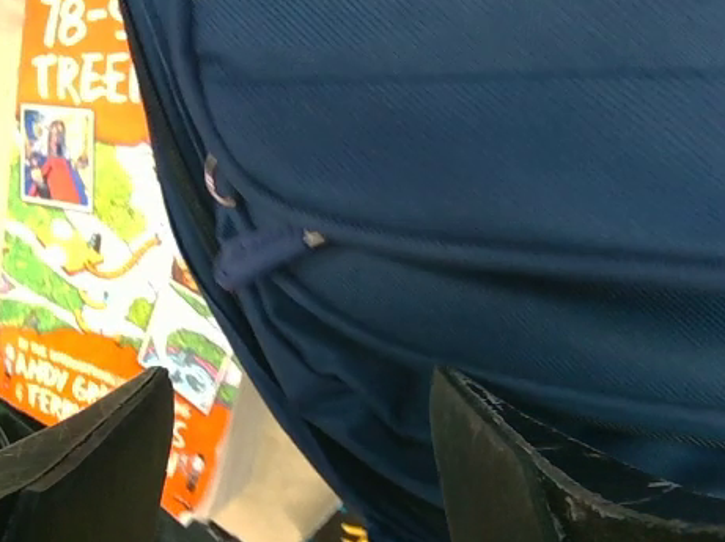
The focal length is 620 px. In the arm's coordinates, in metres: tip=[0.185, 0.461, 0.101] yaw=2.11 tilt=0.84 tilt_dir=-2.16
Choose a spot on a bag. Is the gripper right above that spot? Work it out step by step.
Bag: pixel (483, 148)
Where the gripper would land: (304, 378)
Offset right in the picture ≈ 0.044 m
Offset up in the picture ≈ 0.052 m
Picture right, in the arm's axes = (cos(yaw), sin(yaw)) = (cos(2.11), sin(2.11)) = (-0.513, 0.858)
Picture up, in the arm's axes = (-sin(yaw), cos(yaw)) = (-0.858, -0.513)
Move = offset right × picture right + offset up × picture up = 0.044 × (-0.513, 0.858) + 0.052 × (-0.858, -0.513) = (-0.067, 0.011) m
New position = tip + move = (0.185, 0.461) + (-0.067, 0.011) = (0.118, 0.472) m
Length of the move = √((-0.067)² + 0.011²) = 0.068 m
Lined up (within 0.02 m)? 0.068 ≥ 0.02, so no
